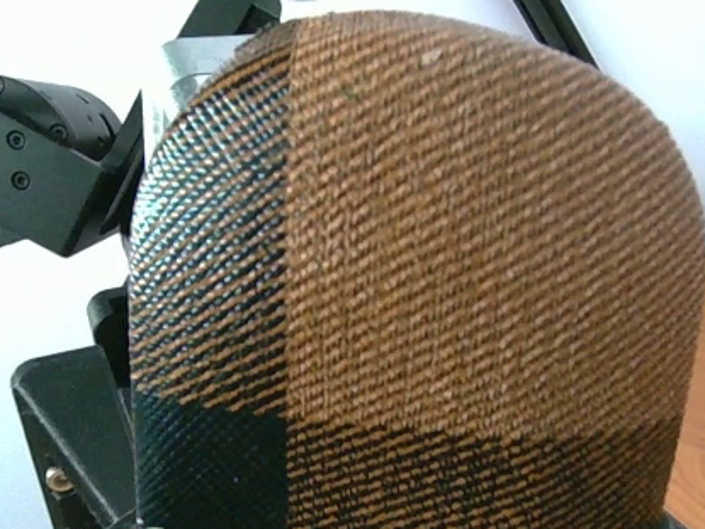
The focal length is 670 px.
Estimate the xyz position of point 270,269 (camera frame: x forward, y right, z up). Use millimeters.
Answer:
(63, -8, -1)

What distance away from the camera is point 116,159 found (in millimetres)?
242

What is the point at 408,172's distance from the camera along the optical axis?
0.202ft

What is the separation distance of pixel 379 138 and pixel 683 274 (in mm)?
34

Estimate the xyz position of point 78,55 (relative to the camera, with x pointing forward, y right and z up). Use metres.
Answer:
(0.595, -0.238, 0.182)

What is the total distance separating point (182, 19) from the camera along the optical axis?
60.9cm

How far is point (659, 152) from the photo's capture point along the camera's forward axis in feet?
0.216

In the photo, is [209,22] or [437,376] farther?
[209,22]

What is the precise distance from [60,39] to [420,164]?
614 mm

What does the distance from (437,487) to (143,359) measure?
0.107ft

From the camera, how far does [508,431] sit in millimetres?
64

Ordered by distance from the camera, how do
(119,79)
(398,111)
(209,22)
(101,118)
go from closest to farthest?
(398,111) < (209,22) < (101,118) < (119,79)

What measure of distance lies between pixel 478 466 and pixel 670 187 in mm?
34

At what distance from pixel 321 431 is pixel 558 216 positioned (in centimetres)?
3.1

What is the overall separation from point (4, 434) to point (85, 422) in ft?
1.889

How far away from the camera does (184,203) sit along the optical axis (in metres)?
0.065

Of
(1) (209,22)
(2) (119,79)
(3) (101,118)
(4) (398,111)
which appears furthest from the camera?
(2) (119,79)

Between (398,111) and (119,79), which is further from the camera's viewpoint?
(119,79)

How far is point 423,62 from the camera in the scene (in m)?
0.062

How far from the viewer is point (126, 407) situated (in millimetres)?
145

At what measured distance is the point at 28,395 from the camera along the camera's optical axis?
0.463ft

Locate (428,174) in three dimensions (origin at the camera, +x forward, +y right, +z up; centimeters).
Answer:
(6.2, 0.7, 0.8)
